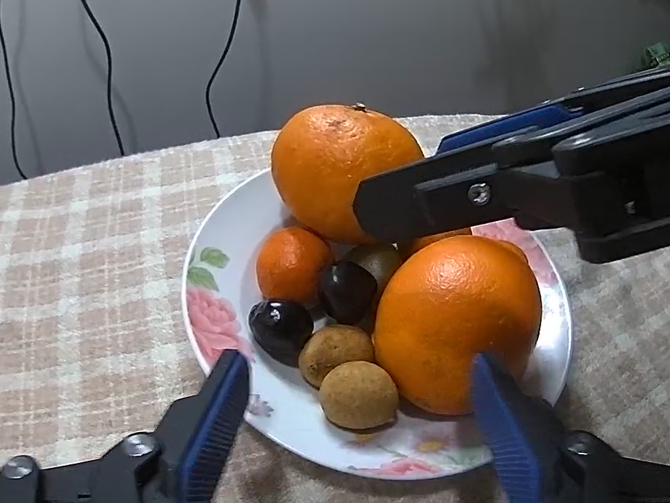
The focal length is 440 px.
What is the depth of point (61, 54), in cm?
33.6
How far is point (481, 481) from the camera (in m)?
0.16
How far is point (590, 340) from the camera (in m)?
0.22
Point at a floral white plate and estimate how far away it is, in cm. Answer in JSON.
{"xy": [423, 444], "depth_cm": 14.9}
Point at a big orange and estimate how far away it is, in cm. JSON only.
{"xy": [327, 149], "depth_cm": 17.4}
